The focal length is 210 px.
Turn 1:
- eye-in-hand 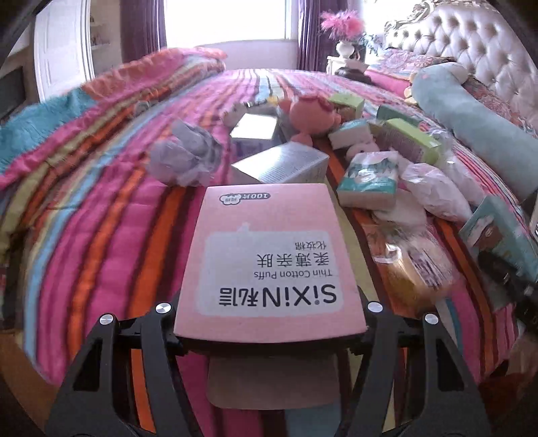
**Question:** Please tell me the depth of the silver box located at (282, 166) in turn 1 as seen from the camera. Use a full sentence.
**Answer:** The picture puts the silver box located at (282, 166) in turn 1 at a depth of 6.4 inches.

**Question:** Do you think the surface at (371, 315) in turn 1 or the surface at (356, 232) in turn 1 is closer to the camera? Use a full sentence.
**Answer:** Of the surface at (371, 315) in turn 1 and the surface at (356, 232) in turn 1, the camera is closer to the surface at (371, 315) in turn 1.

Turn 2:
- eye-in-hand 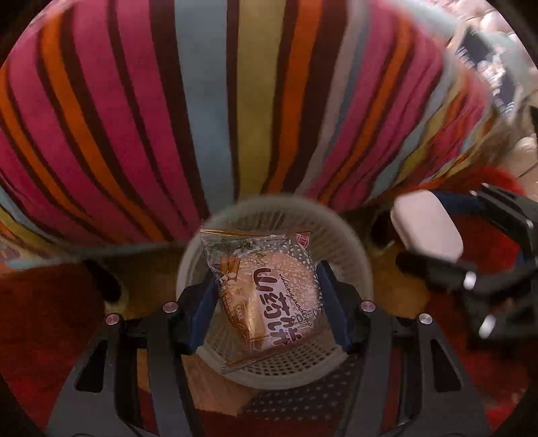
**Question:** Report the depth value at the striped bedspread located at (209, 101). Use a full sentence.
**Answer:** Relative to the camera, the striped bedspread located at (209, 101) sits at a depth of 4.9 inches.

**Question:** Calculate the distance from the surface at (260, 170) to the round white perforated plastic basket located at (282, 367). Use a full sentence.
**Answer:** The segment joining the surface at (260, 170) and the round white perforated plastic basket located at (282, 367) has a length of 9.6 inches.

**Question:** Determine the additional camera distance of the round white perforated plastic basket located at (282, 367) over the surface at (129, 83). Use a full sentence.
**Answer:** How much farther the round white perforated plastic basket located at (282, 367) is than the surface at (129, 83) from the camera: 5.2 inches.

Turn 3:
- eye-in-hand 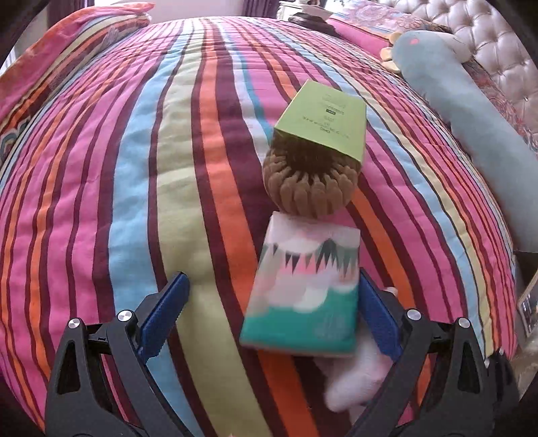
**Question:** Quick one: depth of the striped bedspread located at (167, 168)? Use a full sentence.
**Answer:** The picture puts the striped bedspread located at (167, 168) at a depth of 5.4 inches.

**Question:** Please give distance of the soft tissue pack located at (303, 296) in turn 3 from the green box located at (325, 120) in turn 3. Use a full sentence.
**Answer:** The soft tissue pack located at (303, 296) in turn 3 and the green box located at (325, 120) in turn 3 are 4.1 inches apart.

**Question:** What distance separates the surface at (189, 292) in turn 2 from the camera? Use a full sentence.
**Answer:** Measured from the camera, the surface at (189, 292) in turn 2 is 3.4 inches away.

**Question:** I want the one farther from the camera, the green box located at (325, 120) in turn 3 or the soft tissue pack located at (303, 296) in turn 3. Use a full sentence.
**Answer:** When the green box located at (325, 120) in turn 3 and the soft tissue pack located at (303, 296) in turn 3 are compared by camera distance, the farther is the green box.

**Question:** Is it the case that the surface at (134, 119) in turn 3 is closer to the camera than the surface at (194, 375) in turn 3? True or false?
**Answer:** false

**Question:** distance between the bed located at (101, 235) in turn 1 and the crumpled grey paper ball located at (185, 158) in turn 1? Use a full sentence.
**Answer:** The Euclidean distance from the bed located at (101, 235) in turn 1 to the crumpled grey paper ball located at (185, 158) in turn 1 measures 4.4 inches.

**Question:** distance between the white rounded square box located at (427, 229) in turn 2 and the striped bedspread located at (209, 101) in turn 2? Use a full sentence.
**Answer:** The distance separating the white rounded square box located at (427, 229) in turn 2 and the striped bedspread located at (209, 101) in turn 2 is roughly 6.6 inches.

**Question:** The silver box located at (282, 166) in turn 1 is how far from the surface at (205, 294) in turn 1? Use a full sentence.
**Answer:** Between the surface at (205, 294) in turn 1 and the silver box located at (282, 166) in turn 1, the distance is 4.7 inches.

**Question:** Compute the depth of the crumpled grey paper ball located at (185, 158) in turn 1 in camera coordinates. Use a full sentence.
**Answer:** The distance between the lens and the crumpled grey paper ball located at (185, 158) in turn 1 is 6.4 inches.

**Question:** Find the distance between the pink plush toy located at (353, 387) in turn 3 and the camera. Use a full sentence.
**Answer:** The pink plush toy located at (353, 387) in turn 3 has a depth from the camera of 3.4 inches.

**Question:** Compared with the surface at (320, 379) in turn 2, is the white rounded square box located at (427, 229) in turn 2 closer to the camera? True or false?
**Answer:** true

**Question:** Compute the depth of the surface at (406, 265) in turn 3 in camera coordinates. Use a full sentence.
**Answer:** The depth of the surface at (406, 265) in turn 3 is 5.1 inches.

